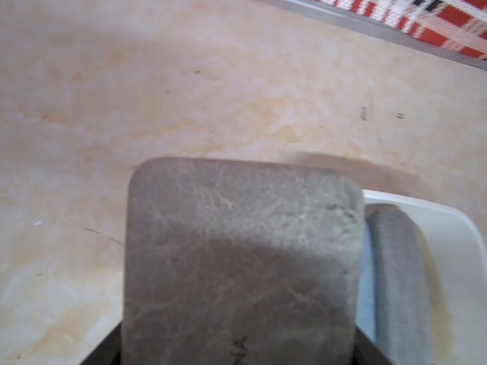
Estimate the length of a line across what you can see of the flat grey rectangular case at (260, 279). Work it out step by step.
Actual span: about 6.1 cm
Edge pixels: (124, 274), (358, 283)
Span in pixels = sqrt((358 - 124)^2 + (283 - 274)^2) = 234 px
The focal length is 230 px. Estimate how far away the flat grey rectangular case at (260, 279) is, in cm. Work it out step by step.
Depth = focal length * actual span / span in pixels = 230 * 6.1 / 234 = 6.0 cm
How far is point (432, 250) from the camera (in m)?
0.330
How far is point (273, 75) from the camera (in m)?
0.331
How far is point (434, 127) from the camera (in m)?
0.415
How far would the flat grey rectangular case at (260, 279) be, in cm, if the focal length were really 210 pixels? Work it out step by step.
Depth = focal length * actual span / span in pixels = 210 * 6.1 / 234 = 5.5 cm
